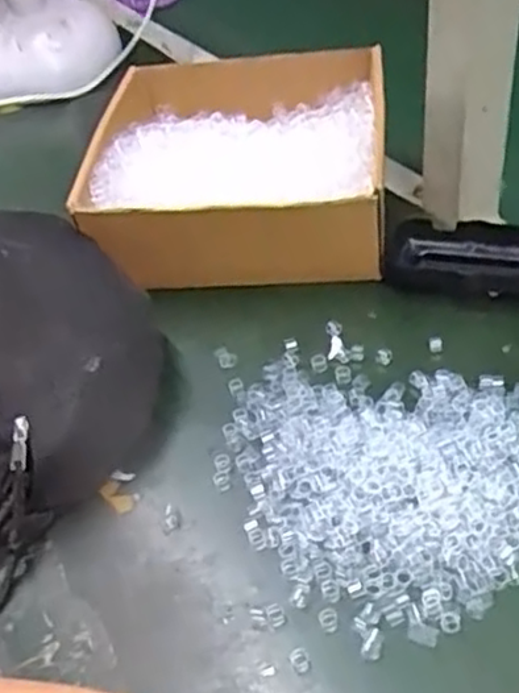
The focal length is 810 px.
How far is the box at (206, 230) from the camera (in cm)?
59.3
